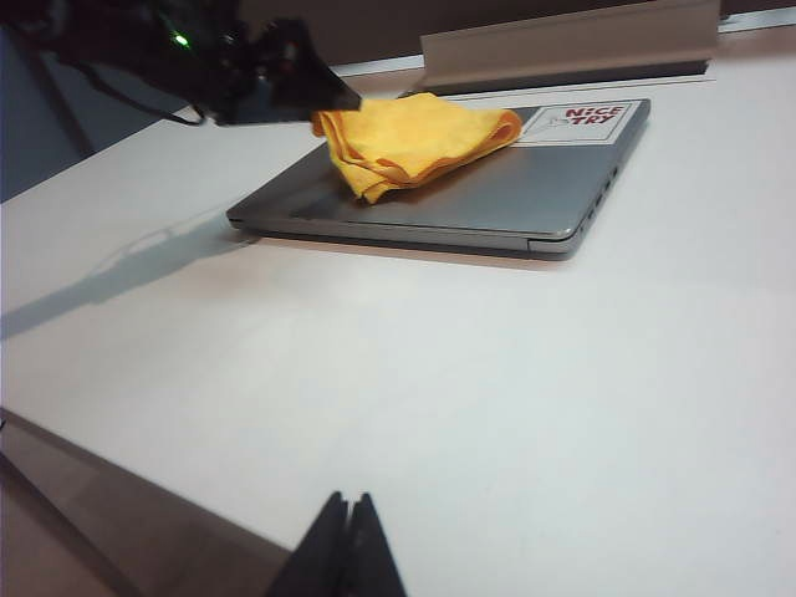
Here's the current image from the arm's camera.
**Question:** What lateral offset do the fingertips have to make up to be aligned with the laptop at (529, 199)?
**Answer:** Estimate: 3.5 inches right.

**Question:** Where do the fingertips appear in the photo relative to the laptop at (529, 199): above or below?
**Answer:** In the photo, the fingertips are below the laptop at (529, 199).

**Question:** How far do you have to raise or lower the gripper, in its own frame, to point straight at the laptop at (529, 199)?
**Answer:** Go 2.6 inches down.

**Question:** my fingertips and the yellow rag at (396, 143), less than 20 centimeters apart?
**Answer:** No

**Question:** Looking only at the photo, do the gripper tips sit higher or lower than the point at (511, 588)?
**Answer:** In the photo, the gripper tips appear higher than the point at (511, 588).

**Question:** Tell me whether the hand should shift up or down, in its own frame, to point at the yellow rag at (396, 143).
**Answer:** Go down.

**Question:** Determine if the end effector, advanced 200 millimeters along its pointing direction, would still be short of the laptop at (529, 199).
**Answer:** Yes

